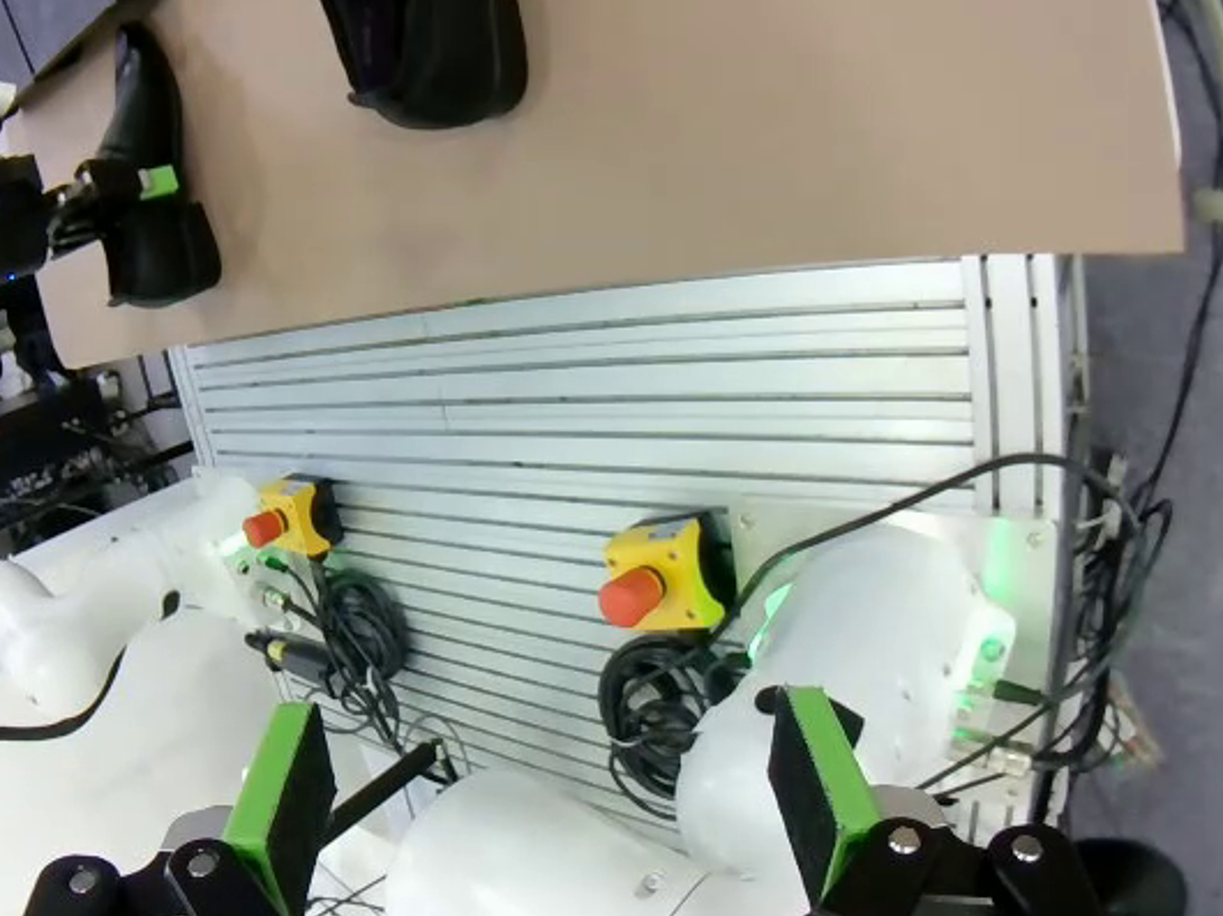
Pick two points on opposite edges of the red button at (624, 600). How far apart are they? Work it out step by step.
Physical span: about 4.9 cm
Edges: (607, 618), (654, 571)
Span in pixels = sqrt((654 - 607)^2 + (618 - 571)^2) = 66 px
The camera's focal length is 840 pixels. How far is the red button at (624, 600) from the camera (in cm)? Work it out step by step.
Depth = focal length * physical span / span in pixels = 840 * 4.9 / 66 = 62.4 cm
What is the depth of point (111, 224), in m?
0.611
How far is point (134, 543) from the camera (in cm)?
93.4
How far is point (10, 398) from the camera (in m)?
2.899
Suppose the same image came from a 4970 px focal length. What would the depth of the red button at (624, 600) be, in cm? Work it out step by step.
Depth = focal length * physical span / span in pixels = 4970 * 4.9 / 66 = 369.0 cm
